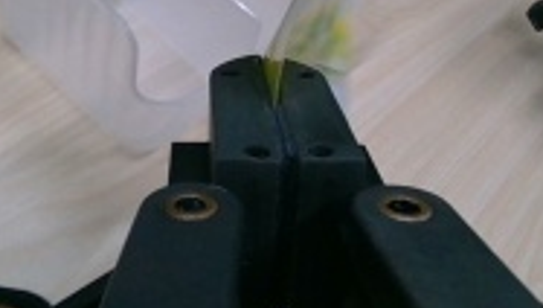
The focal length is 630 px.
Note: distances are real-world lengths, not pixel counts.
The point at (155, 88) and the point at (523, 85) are 29.1 cm apart.
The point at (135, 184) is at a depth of 32.3 cm.
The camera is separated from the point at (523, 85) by 49.5 cm.
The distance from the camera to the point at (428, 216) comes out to 7.7 cm.
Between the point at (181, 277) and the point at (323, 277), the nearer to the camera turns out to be the point at (181, 277).
